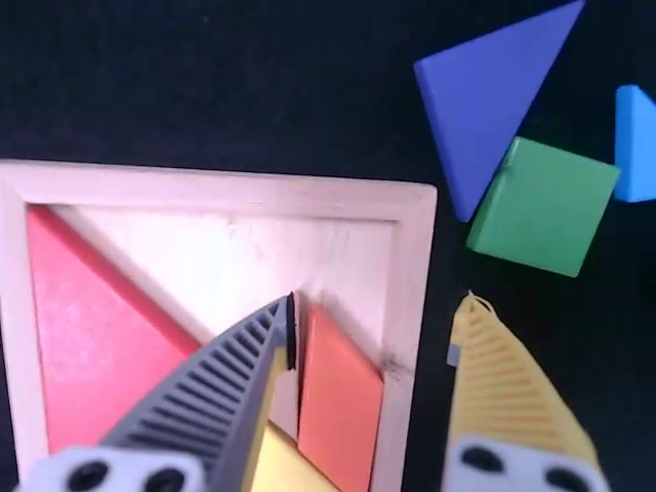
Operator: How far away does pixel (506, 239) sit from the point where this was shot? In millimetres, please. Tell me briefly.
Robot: 136 mm.
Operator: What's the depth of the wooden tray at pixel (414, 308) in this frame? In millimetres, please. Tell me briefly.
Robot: Roughly 142 mm.
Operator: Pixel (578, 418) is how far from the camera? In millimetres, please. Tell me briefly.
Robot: About 159 mm.
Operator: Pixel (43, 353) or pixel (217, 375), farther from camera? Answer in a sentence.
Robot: I'd go with pixel (43, 353).
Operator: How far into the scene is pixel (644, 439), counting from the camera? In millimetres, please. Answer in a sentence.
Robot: It's about 163 mm away.
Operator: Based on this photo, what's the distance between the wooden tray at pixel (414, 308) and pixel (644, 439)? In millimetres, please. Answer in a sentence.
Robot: I'd say 101 mm.
